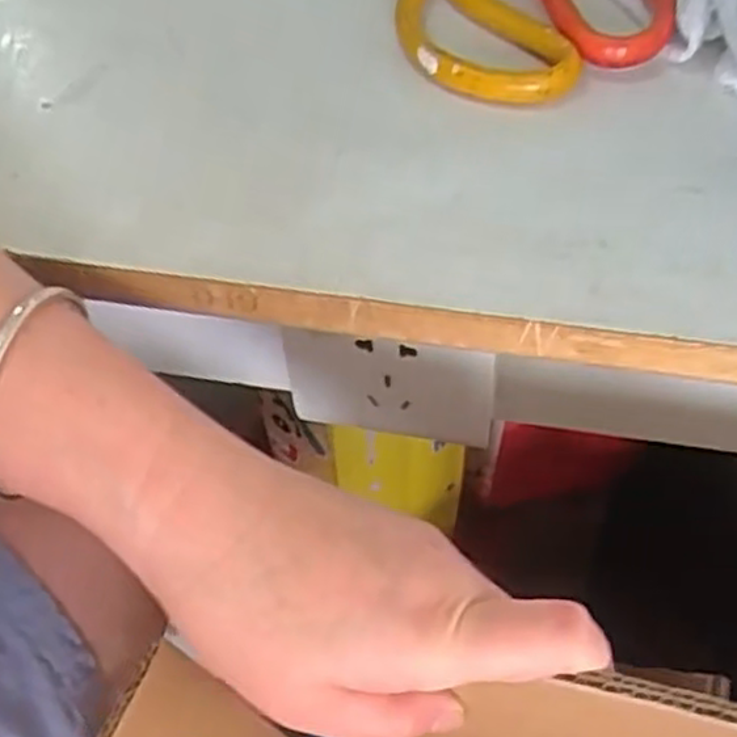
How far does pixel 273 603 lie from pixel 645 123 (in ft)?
0.66

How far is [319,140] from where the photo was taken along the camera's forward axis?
0.32 metres

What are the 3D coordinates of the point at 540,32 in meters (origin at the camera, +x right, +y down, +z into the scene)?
(0.062, -0.120, 0.333)

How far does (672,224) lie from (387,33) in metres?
0.14

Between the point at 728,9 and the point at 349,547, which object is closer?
the point at 349,547

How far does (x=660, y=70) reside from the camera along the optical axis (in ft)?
1.06

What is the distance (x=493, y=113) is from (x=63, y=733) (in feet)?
1.09

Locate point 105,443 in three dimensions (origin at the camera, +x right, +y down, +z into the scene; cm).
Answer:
(-6.8, 2.0, 23.7)

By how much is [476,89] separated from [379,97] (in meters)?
0.03

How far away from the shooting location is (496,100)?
1.061 ft

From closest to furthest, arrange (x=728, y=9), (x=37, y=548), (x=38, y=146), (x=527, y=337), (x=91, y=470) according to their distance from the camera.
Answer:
(x=91, y=470) → (x=527, y=337) → (x=728, y=9) → (x=38, y=146) → (x=37, y=548)

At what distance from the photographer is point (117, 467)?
0.772ft

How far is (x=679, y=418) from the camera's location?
1.201 feet

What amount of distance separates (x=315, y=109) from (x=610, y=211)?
0.12 meters

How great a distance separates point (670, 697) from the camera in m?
0.23

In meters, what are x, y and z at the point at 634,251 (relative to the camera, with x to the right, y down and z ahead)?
(0.079, -0.035, 0.269)

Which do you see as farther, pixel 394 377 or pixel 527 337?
pixel 394 377

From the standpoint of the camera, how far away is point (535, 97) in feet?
1.04

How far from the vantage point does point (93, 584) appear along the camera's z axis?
471mm

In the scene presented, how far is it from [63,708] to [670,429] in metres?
0.30

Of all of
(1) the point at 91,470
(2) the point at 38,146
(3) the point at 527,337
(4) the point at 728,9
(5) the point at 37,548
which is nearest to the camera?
(1) the point at 91,470

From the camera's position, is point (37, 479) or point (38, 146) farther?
point (38, 146)

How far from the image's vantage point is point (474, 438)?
1.248 ft
